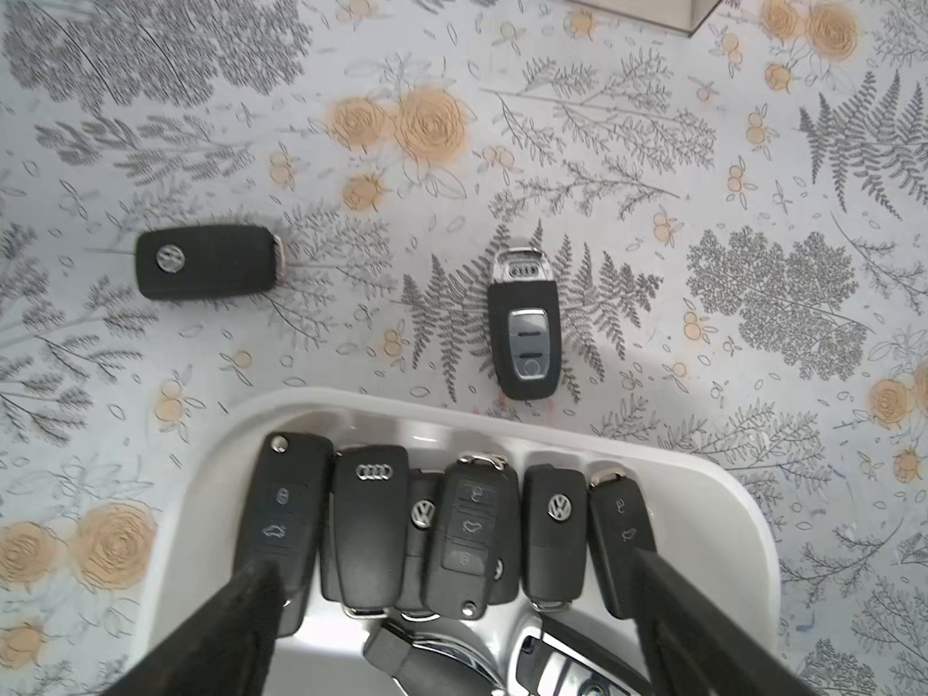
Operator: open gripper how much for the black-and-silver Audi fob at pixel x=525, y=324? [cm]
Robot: 3.9 cm
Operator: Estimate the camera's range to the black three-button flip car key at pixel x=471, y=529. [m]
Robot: 0.193 m
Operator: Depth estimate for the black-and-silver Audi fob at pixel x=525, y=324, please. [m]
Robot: 0.213 m
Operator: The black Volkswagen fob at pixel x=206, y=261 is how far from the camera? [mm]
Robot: 194 mm
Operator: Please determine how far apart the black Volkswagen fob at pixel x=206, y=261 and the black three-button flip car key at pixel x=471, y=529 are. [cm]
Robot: 18.1 cm
